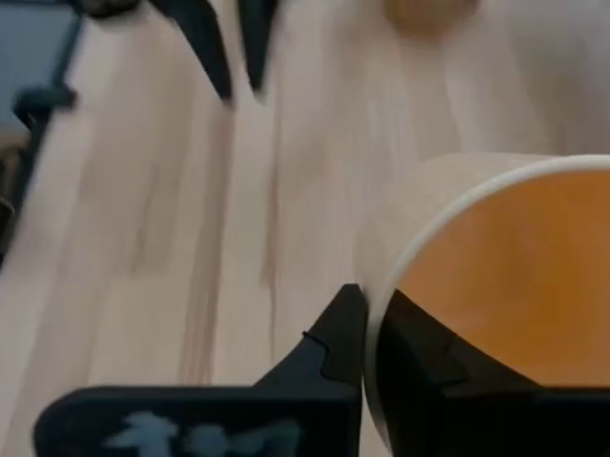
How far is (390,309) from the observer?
3.41 inches

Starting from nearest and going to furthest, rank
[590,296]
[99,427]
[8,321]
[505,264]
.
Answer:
1. [99,427]
2. [590,296]
3. [505,264]
4. [8,321]

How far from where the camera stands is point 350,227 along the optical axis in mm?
377

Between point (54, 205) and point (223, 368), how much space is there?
0.726 feet

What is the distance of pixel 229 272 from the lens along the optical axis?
1.170 feet

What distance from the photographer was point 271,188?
39.6 cm

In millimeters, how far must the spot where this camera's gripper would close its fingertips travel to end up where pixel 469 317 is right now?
62

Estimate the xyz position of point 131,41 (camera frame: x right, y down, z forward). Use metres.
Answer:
(-0.201, -0.217, 0.485)

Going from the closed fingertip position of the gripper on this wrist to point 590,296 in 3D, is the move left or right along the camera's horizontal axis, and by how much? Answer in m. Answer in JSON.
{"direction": "right", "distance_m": 0.075}

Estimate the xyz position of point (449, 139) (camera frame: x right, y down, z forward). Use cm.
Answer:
(15.2, -9.4, 42.6)

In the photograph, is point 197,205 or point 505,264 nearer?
point 505,264

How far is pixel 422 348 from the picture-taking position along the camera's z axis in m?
0.07

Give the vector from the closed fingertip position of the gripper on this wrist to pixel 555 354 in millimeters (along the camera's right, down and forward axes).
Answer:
(66, 22, 21)

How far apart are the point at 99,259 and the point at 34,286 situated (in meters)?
0.05

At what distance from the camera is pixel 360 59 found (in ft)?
1.57

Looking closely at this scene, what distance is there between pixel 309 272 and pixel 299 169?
10.8cm

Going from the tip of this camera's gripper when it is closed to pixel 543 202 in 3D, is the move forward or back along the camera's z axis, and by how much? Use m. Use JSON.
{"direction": "forward", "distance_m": 0.018}

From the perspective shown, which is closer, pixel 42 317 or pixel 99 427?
pixel 99 427

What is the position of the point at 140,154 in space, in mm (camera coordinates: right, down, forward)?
(-161, -73, 412)

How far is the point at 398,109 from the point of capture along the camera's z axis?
1.454ft

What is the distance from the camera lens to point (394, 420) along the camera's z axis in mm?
79

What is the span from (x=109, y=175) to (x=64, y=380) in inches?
7.30

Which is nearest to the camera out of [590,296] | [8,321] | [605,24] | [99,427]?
[99,427]

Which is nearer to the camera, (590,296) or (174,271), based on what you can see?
(590,296)

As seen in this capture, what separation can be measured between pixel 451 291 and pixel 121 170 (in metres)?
0.35

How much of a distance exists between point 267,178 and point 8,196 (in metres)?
0.23

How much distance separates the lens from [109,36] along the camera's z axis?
489 millimetres
